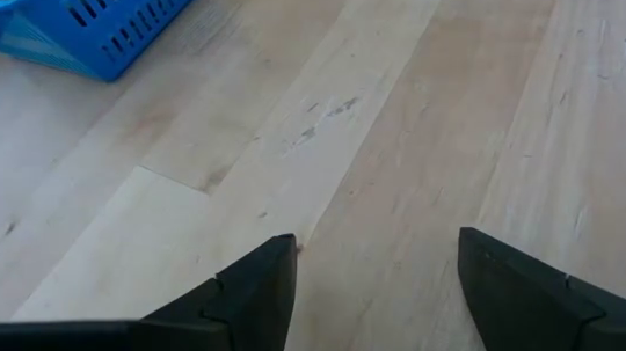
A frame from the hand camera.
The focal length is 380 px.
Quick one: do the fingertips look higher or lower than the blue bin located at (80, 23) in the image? The fingertips are lower in the image.
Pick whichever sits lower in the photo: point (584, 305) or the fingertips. Point (584, 305) is lower in the photo.
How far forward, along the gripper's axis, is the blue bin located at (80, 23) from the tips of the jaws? The blue bin located at (80, 23): 0.102 metres.
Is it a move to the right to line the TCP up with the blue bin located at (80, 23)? no
